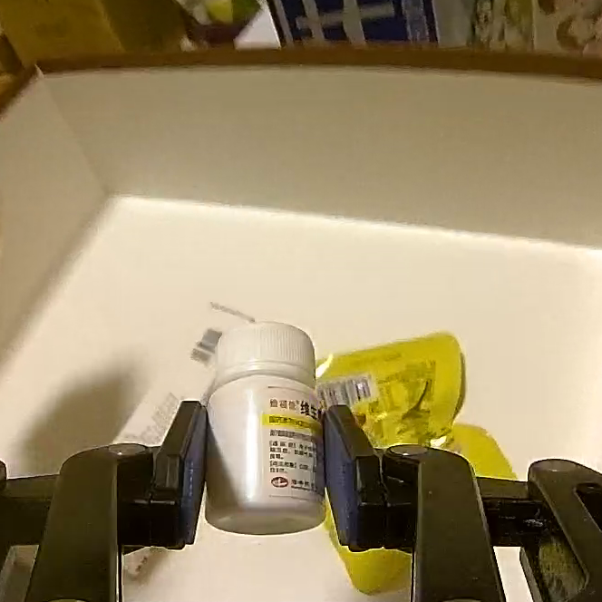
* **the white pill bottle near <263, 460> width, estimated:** 21 millimetres.
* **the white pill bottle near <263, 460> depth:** 120 millimetres.
